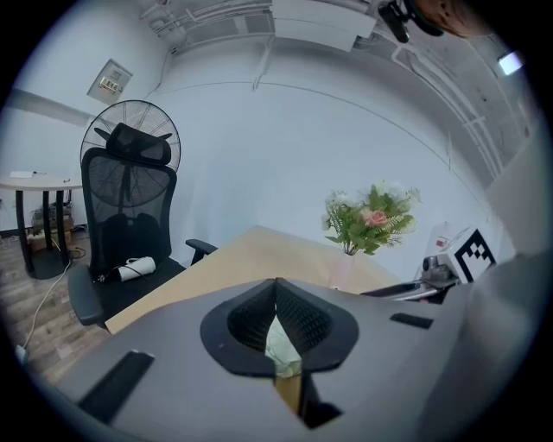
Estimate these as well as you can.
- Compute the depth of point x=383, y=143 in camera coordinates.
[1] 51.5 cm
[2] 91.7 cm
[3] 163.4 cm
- [2] 91.7 cm
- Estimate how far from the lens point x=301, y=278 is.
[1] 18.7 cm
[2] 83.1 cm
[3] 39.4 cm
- [3] 39.4 cm
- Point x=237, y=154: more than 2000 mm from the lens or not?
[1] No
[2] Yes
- [1] No
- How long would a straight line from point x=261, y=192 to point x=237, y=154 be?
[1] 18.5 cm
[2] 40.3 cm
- [2] 40.3 cm
